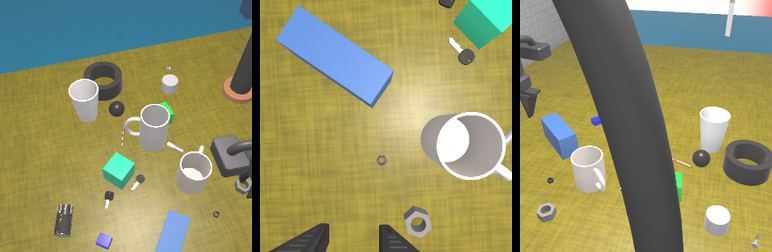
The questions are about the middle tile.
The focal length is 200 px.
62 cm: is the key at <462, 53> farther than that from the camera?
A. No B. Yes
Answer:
A. No
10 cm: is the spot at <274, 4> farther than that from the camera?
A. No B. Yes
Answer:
B. Yes
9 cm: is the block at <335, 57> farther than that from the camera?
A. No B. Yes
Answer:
B. Yes
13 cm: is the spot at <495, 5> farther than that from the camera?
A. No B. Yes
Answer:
B. Yes
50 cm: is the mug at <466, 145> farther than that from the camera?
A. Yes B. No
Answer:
B. No
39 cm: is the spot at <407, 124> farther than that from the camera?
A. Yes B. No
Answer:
B. No
